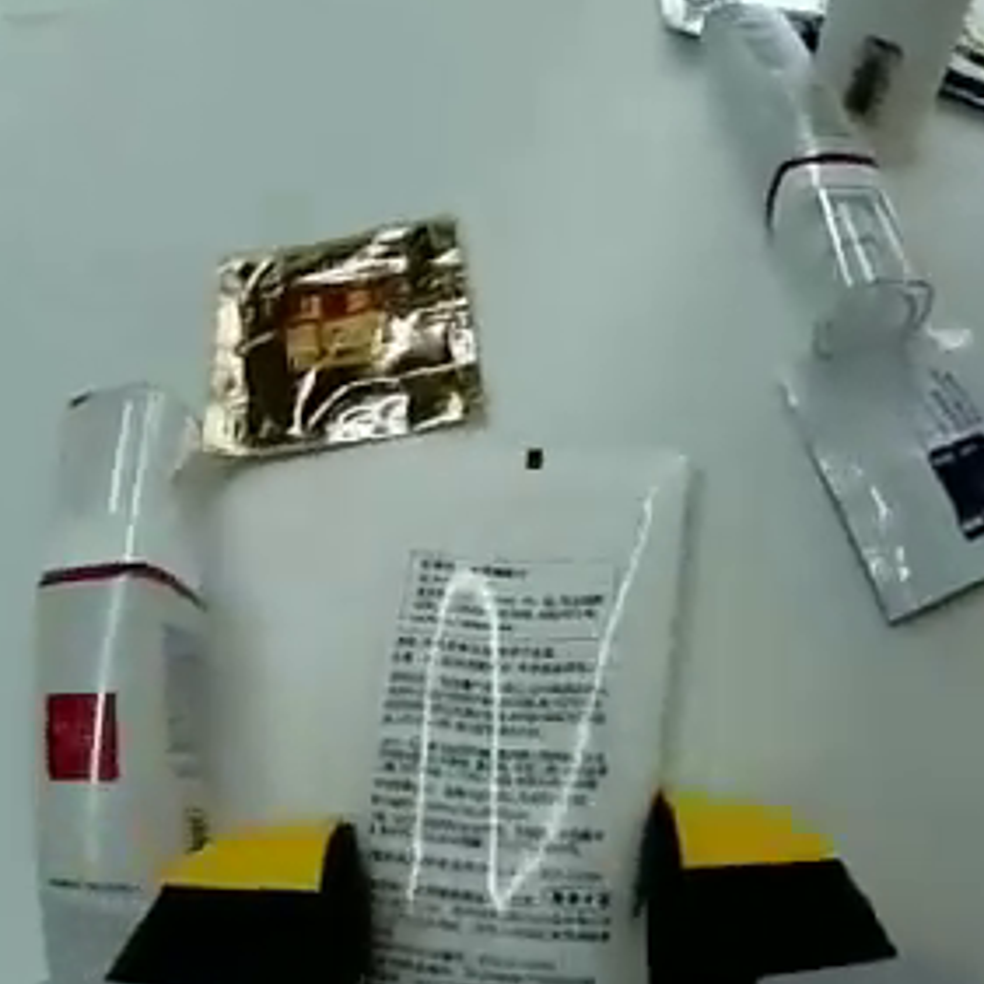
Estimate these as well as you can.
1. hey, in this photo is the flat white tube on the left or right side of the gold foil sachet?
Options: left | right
right
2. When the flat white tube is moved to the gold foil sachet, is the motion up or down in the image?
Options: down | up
up
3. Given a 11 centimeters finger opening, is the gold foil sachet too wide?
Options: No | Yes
No
